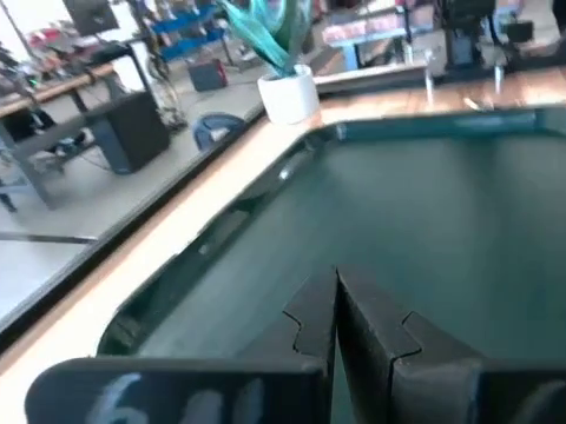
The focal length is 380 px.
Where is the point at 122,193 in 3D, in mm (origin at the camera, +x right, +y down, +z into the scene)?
(-1319, -150, 3216)

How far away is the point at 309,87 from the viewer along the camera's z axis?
67.5cm

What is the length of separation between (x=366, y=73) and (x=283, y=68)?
0.203 metres

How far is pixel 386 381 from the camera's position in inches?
2.45

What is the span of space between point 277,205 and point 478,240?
0.705ft

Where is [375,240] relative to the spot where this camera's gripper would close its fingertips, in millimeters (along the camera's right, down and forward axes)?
(65, 5, 223)

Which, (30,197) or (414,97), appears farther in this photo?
(30,197)

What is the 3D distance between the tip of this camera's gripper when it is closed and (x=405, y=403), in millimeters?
55

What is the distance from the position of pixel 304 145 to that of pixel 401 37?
51.01 inches

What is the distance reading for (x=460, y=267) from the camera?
276 mm

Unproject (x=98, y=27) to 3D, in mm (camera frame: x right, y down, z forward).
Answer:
(-1841, -1849, 3917)

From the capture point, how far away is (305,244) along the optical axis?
1.173 feet

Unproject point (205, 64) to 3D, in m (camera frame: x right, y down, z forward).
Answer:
(-1.014, -1.962, 5.131)

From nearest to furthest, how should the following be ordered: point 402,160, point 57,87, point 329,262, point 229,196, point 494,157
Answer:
point 329,262, point 494,157, point 402,160, point 229,196, point 57,87

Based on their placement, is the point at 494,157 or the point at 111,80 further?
the point at 111,80

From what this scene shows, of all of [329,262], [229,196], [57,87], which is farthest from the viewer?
[57,87]

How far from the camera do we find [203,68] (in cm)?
516.1

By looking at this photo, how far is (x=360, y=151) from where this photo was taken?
19.57 inches

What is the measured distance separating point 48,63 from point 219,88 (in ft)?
7.212

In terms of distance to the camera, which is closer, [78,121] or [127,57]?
[78,121]

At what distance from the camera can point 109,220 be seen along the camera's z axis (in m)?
2.820

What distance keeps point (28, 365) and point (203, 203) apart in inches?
9.78

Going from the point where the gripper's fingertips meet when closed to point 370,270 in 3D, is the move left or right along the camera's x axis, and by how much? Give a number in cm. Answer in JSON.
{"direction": "right", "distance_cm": 5.4}

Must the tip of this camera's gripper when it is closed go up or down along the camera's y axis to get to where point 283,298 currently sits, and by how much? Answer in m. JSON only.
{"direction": "down", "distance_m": 0.048}

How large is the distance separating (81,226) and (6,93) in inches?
55.64

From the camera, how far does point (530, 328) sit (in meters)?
0.219

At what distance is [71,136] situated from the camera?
344.7 cm
